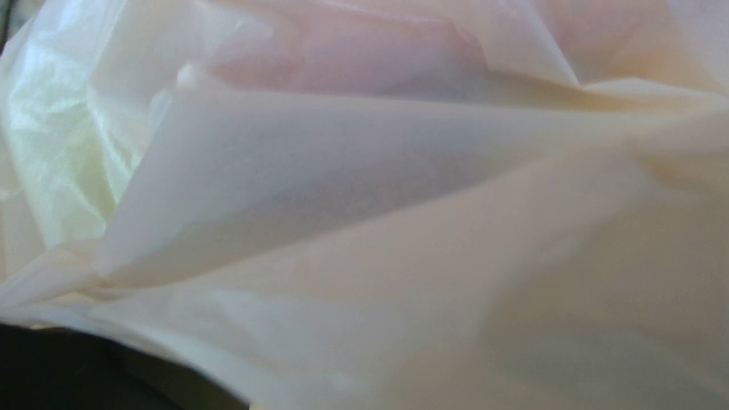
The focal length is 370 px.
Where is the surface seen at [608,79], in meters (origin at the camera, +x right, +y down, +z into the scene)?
(0.104, -0.052, 0.152)

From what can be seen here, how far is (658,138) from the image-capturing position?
0.485ft

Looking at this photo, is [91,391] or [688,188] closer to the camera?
[91,391]

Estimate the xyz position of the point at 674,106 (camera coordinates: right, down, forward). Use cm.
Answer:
(12.8, -4.0, 14.7)

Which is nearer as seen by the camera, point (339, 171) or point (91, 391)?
point (91, 391)

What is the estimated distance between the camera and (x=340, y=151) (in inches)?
6.24

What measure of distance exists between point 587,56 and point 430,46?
6.4 cm

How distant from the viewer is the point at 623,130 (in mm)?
150

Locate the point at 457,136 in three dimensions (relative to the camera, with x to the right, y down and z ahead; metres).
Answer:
(0.040, -0.028, 0.152)

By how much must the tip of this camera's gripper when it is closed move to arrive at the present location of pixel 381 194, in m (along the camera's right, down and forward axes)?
(0.010, -0.021, 0.010)

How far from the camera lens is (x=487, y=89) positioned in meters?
0.16

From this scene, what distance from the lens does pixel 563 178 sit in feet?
0.50

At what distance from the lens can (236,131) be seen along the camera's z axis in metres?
0.16

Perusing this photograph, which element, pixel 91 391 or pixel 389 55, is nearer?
pixel 91 391

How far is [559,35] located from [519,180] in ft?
0.20

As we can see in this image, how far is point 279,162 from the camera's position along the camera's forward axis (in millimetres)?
161

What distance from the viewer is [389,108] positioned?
156 millimetres

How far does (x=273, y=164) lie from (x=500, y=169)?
0.322 feet

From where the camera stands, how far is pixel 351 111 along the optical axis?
0.16m

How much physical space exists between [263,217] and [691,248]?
0.590ft

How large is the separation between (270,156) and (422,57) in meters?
0.08

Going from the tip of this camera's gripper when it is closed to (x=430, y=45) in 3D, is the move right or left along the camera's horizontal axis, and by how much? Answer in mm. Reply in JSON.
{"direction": "right", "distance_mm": 31}

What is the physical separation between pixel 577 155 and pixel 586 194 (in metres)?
0.02

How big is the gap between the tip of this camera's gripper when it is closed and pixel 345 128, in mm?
50
